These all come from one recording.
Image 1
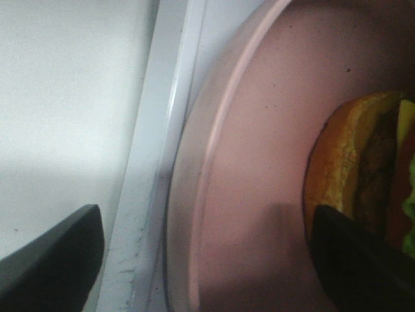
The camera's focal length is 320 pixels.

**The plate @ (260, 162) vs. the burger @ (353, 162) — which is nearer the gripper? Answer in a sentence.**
Go with the plate.

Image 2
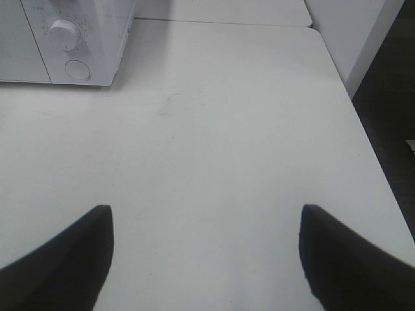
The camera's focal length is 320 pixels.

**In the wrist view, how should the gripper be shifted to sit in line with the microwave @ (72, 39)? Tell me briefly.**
17.3 cm to the left and 4.6 cm up.

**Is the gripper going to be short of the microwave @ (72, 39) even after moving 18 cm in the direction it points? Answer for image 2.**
Yes

